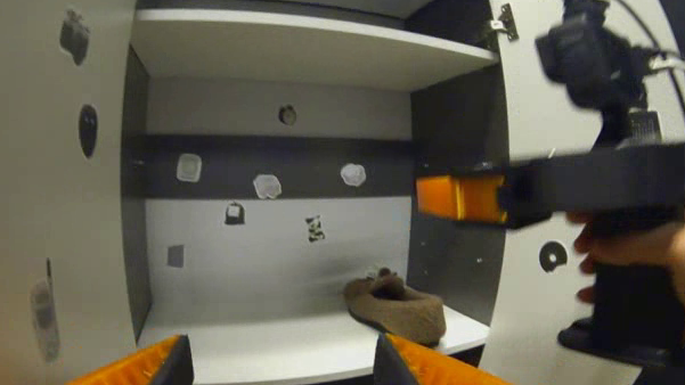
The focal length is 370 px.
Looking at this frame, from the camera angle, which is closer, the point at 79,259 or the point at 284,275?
the point at 79,259

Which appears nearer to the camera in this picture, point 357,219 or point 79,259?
point 79,259

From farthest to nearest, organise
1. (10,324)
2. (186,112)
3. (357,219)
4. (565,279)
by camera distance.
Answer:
(357,219), (186,112), (565,279), (10,324)

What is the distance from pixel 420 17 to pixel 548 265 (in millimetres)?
548

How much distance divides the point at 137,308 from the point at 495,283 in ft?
1.66

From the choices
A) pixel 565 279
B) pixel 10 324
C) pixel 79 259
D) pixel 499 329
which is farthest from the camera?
pixel 499 329

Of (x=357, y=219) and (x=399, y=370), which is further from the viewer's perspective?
(x=357, y=219)

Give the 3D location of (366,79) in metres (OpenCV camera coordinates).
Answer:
(0.046, -0.222, 0.606)

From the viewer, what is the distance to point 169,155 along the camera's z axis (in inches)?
21.30

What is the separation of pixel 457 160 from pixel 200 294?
50.6cm

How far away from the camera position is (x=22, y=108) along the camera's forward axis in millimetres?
104

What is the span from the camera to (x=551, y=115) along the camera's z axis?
0.38 metres

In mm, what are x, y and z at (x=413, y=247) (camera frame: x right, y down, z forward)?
(145, 126, 721)

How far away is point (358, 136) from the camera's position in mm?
679

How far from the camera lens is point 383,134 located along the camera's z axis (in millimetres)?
701

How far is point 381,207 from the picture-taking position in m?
0.71

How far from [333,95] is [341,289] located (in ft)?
1.37

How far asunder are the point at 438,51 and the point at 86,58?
1.364ft

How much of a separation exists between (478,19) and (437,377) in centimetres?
55.4

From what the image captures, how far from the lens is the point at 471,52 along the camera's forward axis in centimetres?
44.6

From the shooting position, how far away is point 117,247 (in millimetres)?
267

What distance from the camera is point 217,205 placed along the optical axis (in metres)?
0.58

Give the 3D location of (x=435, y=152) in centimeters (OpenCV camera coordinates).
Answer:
(17.1, -8.1, 64.3)
